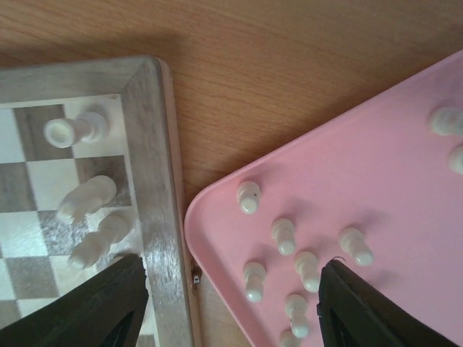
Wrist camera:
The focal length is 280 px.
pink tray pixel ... [376, 189]
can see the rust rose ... 0
